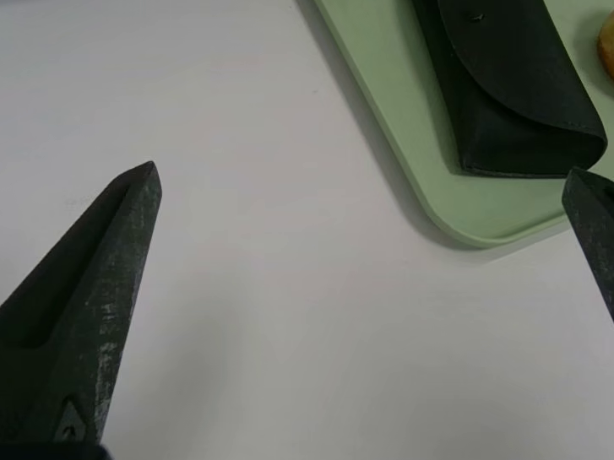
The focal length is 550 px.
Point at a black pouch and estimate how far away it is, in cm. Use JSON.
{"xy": [526, 122], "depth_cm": 27.0}
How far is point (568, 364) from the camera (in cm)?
25.5
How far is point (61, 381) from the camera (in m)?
0.073
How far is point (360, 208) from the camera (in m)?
0.272
